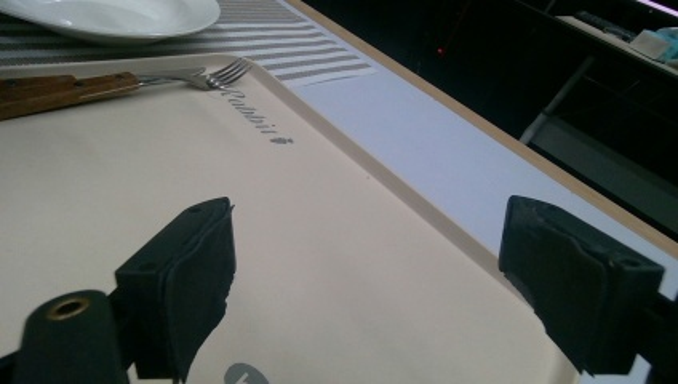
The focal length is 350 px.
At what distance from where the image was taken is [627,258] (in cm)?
6.6

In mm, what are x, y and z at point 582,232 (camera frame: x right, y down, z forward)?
(54, 9, 76)

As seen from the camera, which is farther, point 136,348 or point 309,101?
point 309,101

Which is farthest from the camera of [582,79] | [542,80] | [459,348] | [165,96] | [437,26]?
[437,26]

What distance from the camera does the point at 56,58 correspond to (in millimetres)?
276

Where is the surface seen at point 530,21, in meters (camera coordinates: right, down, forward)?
(0.563, -0.501, 1.015)

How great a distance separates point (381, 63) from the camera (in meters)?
0.52

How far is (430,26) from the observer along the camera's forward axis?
5.990 ft

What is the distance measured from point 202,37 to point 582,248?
0.41m

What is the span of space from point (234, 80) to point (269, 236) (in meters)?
0.18

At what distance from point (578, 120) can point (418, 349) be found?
166.5 cm

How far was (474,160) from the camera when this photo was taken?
373 millimetres

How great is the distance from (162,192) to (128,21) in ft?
0.81

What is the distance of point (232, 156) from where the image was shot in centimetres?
25.5

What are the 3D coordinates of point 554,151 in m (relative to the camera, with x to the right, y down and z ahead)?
(0.976, -0.184, 1.566)

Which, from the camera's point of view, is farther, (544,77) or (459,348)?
(544,77)

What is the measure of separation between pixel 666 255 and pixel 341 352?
1.267 feet

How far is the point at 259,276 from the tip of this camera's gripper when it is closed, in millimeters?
103

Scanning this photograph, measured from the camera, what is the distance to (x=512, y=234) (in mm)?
94

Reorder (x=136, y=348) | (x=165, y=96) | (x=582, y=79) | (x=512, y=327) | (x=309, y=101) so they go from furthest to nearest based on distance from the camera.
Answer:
(x=582, y=79) > (x=309, y=101) > (x=165, y=96) > (x=512, y=327) > (x=136, y=348)

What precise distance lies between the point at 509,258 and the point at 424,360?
0.12m

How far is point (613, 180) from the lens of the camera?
147.6 cm

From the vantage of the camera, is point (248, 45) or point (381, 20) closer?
point (248, 45)

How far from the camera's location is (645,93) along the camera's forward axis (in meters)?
1.33

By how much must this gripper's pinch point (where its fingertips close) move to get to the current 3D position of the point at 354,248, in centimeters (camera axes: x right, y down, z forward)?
(0.1, 3.1, 11.5)

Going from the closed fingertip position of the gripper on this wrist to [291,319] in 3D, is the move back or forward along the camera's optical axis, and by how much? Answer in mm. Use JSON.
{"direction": "forward", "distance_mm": 67}

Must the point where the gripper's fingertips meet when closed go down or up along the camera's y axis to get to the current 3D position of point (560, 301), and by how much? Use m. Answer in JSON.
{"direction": "down", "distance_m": 0.018}
